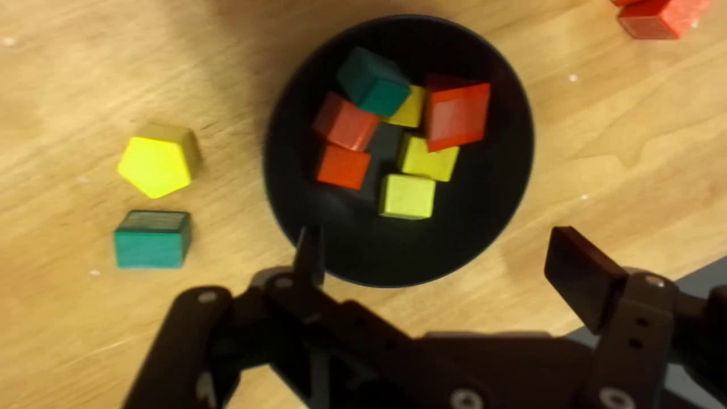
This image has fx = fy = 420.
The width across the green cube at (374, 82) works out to 0.044 m.
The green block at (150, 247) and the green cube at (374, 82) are 0.177 m apart.
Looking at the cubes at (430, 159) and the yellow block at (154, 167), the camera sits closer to the yellow block.
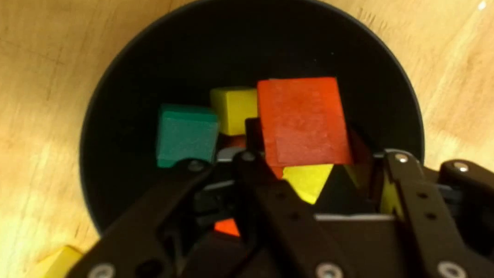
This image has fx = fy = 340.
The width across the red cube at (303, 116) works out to 0.039 m.
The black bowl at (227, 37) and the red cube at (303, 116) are 0.072 m apart.
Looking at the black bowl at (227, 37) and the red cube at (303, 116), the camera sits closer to the red cube.
